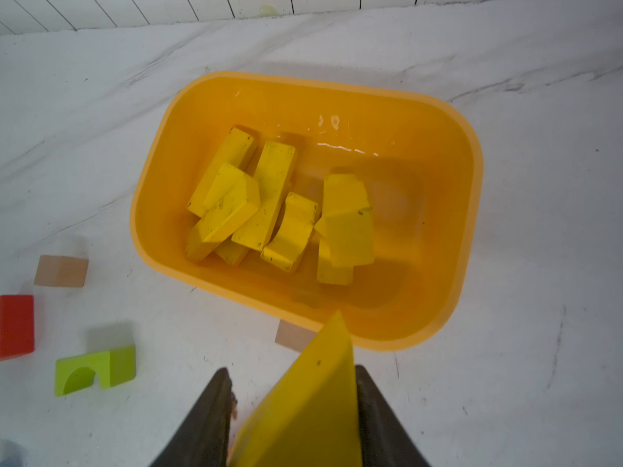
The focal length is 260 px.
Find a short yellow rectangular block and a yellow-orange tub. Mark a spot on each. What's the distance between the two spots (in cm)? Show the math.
Short yellow rectangular block: at (275, 166), depth ~ 23.3 cm
Yellow-orange tub: at (397, 138), depth ~ 22.2 cm
Difference in the image plane ~ 10.6 cm
Depth difference = 23.3 - 22.2 = 1.1 cm
Distance = sqrt(difference in the image plane**2 + depth difference**2) = sqrt(10.6**2 + 1.1**2) = 10.7 cm
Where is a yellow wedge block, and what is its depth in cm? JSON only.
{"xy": [324, 429], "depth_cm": 7.4}
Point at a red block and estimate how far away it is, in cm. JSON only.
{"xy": [8, 329], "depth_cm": 27.1}
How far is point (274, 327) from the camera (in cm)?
23.8
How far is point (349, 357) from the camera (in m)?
0.081
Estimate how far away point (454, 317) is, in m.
0.209
